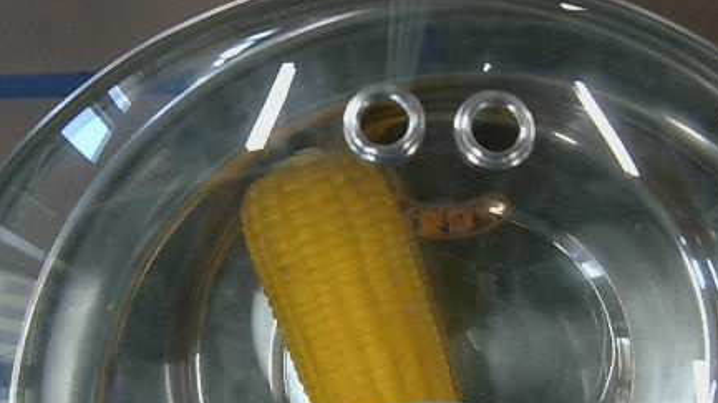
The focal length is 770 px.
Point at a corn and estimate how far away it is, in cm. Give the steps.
Position in the image: (355, 296)
Edge pixels: (273, 311), (422, 261)
Size in pixels = sqrt((422 - 273)^2 + (311 - 261)^2) = 157 px
True size: about 4.9 cm
Distance = focal length * true size / size in pixels = 770 * 4.9 / 157 = 24.0 cm
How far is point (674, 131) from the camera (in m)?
0.203
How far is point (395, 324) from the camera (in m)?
0.235
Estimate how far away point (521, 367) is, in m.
0.285
